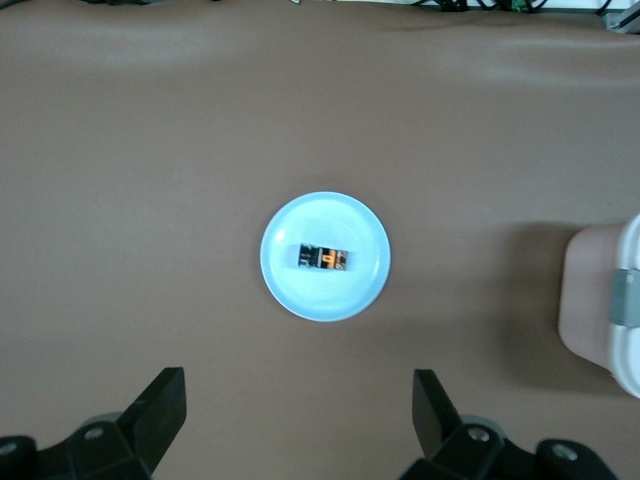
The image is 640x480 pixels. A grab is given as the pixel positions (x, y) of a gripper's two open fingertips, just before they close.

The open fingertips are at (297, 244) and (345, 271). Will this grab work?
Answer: Yes

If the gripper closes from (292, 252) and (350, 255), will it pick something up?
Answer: Yes

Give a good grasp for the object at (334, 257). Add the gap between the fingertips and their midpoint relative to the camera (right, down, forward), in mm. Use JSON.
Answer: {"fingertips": [[319, 274], [323, 240]], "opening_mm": 50, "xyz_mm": [-2, 19, 565]}

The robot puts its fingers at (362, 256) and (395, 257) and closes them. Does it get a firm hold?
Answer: Yes

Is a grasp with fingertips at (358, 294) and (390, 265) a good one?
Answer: No

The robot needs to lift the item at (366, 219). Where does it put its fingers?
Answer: [[363, 260], [392, 274]]

